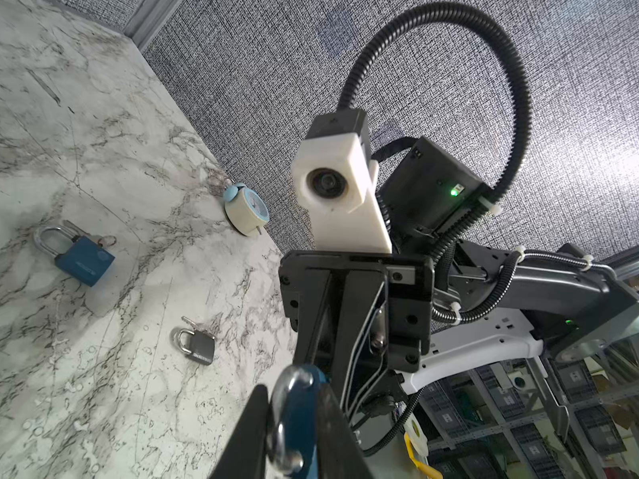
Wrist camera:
<question>Tapping the lock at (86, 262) on its right edge sends it which way, away from the centre or toward the centre of the image?
(1) toward the centre
(2) away from the centre</question>
<answer>(2) away from the centre</answer>
<question>Would panning the wrist camera slightly right bring the lock nearer the image centre?
(1) no
(2) yes</question>
<answer>(1) no</answer>
